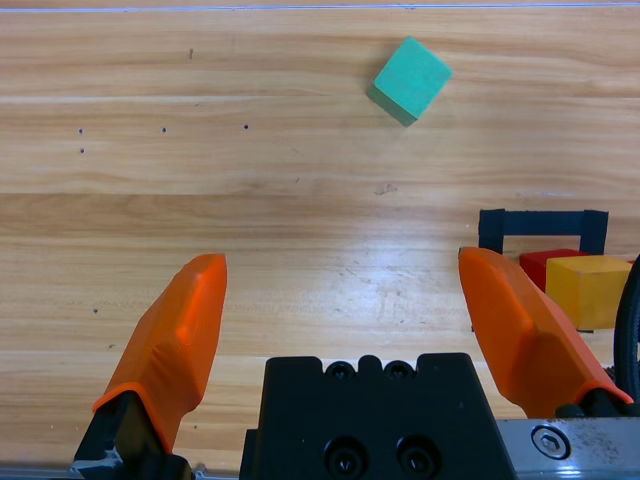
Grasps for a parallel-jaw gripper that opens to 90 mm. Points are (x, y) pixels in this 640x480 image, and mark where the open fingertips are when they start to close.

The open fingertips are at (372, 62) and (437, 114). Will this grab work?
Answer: Yes

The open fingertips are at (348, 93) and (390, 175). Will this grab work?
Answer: No

